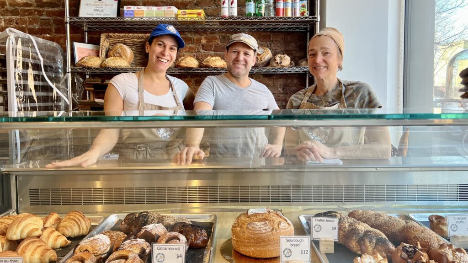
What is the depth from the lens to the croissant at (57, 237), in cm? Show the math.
Opposite edges: (42, 228), (66, 246)
Physical span parallel to the image plane ≈ 10.7 cm
Span in the image = √((66 − 42)² + (246 − 228)²) = 30 px
Focal length ≈ 340 px
Depth = focal length × physical span / span in the image = 340 × 10.7 / 30 = 121.3 cm
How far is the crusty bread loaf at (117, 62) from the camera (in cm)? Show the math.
Opposite edges: (101, 64), (130, 64)
Physical span parallel to the image plane ≈ 31.0 cm
Span in the image = 130 − 101 = 29 px
Depth = focal length × physical span / span in the image = 340 × 31.0 / 29 = 363.4 cm
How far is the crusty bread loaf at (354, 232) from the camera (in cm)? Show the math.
Opposite edges: (314, 214), (390, 254)
Physical span parallel to the image plane ≈ 29.9 cm
Span in the image = √((390 − 314)² + (254 − 214)²) = 86 px
Depth = focal length × physical span / span in the image = 340 × 29.9 / 86 = 118.2 cm
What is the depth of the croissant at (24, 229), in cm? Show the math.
Opposite edges: (6, 230), (43, 223)
Physical span parallel to the image plane ≈ 13.6 cm
Span in the image = √((43 − 6)² + (230 − 223)²) = 38 px
Depth = focal length × physical span / span in the image = 340 × 13.6 / 38 = 121.7 cm
